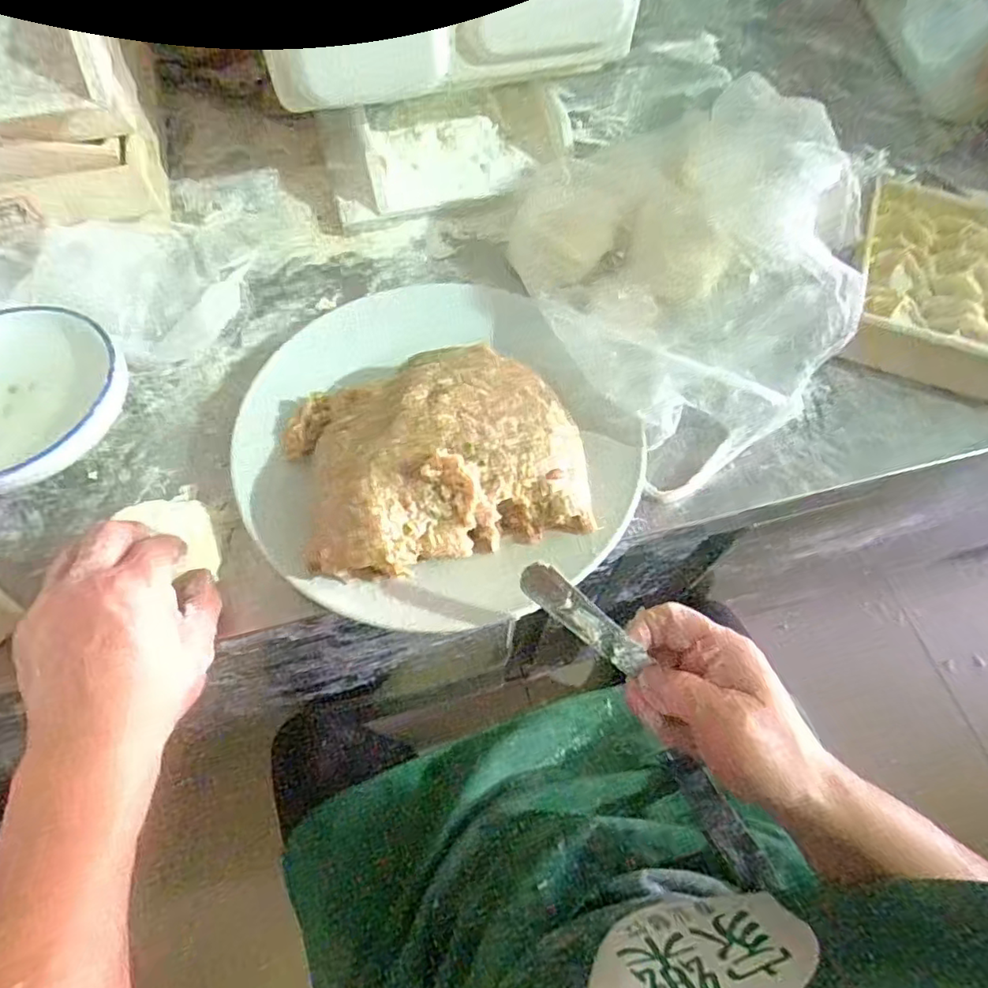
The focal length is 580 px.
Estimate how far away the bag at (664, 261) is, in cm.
45.5
